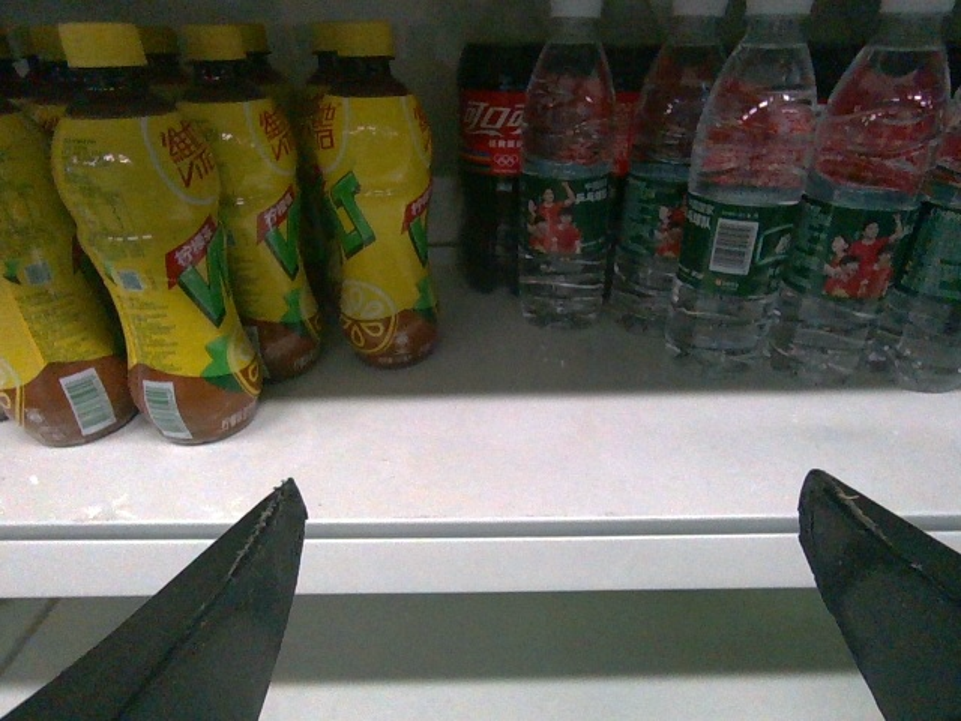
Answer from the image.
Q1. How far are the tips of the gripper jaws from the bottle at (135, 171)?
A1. 251 millimeters.

